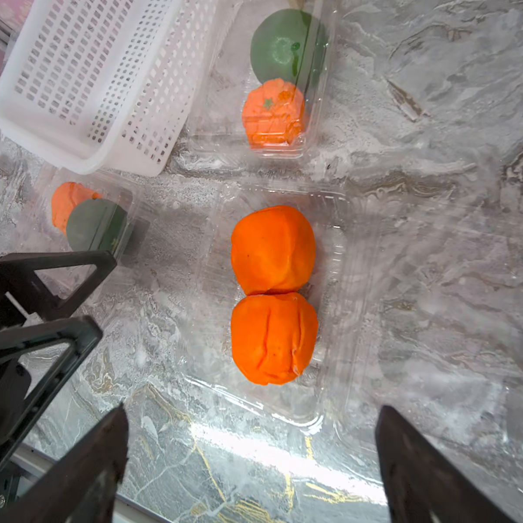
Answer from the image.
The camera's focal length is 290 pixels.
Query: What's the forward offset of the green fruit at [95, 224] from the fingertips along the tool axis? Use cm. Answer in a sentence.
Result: The gripper's remaining advance to be level with the green fruit at [95, 224] is 22.7 centimetres.
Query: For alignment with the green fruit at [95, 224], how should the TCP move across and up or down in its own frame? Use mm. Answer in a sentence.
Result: Aligning the claw with the green fruit at [95, 224] in the gripper's own frame takes 162 millimetres to the left and 22 millimetres down.
